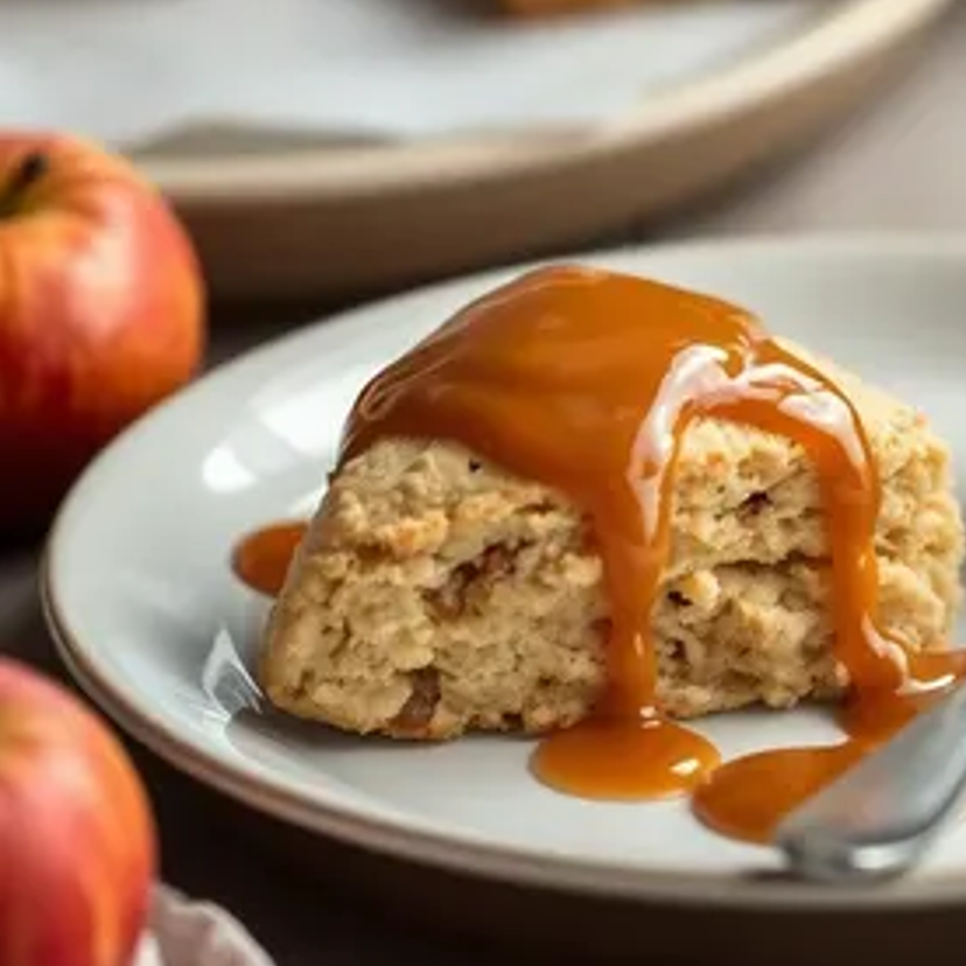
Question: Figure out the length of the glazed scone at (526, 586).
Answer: It's about 8.1 centimetres long.

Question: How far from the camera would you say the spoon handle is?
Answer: I'd estimate 57.1 centimetres.

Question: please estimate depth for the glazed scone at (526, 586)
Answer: Depth: 59.8 centimetres.

